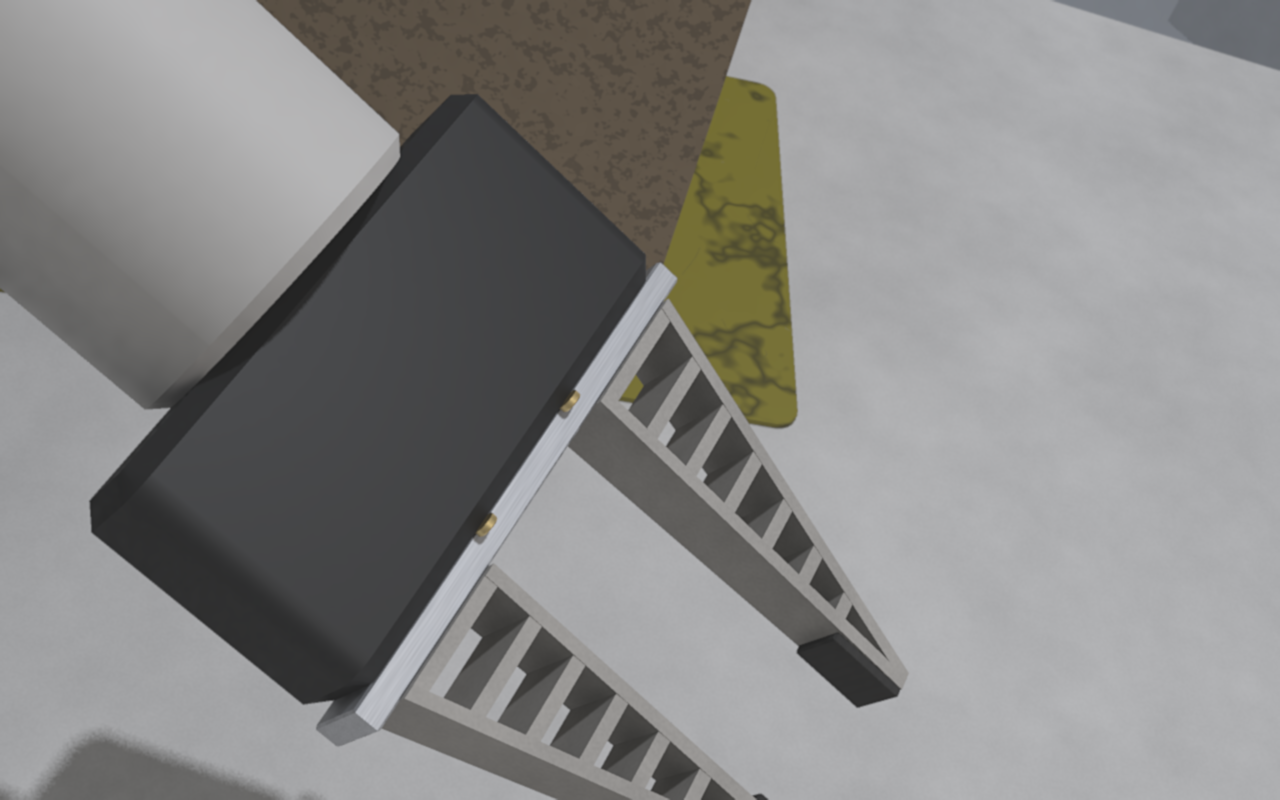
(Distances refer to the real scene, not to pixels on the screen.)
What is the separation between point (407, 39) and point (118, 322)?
0.807 ft

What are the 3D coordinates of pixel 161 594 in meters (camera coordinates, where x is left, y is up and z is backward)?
(0.141, -0.057, -0.499)

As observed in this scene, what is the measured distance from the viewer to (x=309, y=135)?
291 mm

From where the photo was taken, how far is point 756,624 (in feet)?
1.785

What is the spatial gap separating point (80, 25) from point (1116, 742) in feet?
1.325

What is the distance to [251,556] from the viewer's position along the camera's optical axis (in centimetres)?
28.3

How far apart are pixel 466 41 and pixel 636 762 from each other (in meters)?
0.266

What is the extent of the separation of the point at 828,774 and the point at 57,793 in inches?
8.71

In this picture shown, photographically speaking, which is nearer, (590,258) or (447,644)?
(447,644)

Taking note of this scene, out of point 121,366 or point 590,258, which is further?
point 590,258

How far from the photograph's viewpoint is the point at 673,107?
20.46 inches

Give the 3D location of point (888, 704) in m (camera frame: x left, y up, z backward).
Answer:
(-0.079, -0.096, -0.535)

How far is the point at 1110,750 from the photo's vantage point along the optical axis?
1.782 ft

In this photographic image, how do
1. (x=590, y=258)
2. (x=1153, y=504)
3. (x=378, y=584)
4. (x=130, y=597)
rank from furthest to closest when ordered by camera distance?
1. (x=1153, y=504)
2. (x=130, y=597)
3. (x=590, y=258)
4. (x=378, y=584)

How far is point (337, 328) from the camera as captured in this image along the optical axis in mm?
307

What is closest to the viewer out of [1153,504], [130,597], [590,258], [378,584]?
[378,584]

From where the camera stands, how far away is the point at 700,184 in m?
0.689

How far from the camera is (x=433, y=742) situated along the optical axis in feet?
1.022

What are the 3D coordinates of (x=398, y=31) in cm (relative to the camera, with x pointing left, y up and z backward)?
(7.3, 11.2, -51.3)

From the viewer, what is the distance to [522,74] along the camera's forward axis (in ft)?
1.700

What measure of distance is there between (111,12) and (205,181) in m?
0.031

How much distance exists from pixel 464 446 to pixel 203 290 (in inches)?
2.26

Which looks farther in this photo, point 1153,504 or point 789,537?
point 1153,504
